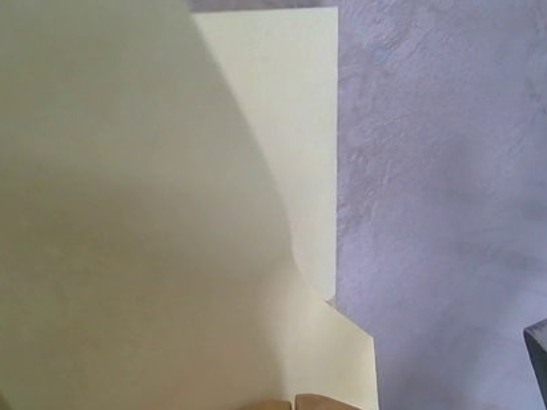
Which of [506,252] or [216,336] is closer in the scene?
[216,336]

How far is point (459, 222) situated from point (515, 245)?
0.246 feet

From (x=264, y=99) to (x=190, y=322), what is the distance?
0.04 meters

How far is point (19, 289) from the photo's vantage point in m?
0.06

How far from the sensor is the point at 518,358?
0.27m

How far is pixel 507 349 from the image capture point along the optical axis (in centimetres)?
24.7

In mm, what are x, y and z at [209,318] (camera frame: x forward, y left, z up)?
(79, 10, -17)

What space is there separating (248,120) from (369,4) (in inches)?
1.46

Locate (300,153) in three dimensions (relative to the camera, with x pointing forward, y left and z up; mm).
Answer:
(88, -5, 9)

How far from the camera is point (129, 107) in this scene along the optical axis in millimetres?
61

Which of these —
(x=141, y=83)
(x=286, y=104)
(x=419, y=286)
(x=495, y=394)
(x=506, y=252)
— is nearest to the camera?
(x=141, y=83)

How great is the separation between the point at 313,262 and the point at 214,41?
4.6 cm

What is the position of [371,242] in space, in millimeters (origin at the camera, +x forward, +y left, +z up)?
(114, -22, -8)

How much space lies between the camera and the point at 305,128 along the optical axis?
0.289 feet

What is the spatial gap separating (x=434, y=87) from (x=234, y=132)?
0.07 metres

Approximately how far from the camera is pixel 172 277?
0.234 ft

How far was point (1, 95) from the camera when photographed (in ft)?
0.17

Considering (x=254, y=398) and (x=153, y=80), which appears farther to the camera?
(x=254, y=398)

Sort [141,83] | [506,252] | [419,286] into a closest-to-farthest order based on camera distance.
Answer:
[141,83], [419,286], [506,252]

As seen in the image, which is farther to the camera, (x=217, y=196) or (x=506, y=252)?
(x=506, y=252)

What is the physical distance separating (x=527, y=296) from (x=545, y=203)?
0.05 metres

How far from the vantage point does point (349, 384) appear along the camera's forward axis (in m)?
0.11

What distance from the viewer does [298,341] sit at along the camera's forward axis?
94mm
